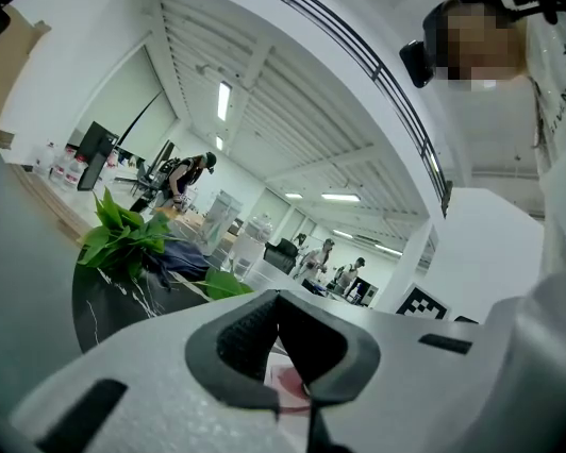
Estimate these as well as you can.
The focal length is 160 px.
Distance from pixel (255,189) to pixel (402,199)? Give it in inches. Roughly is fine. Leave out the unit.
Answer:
171
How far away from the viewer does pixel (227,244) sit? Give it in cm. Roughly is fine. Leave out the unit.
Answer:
68
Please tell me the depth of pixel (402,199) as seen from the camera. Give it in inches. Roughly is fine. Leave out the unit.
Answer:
102
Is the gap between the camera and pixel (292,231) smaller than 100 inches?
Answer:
No.
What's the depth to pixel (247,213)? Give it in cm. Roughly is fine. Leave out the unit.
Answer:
556
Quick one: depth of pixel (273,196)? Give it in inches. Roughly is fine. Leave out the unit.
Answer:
214
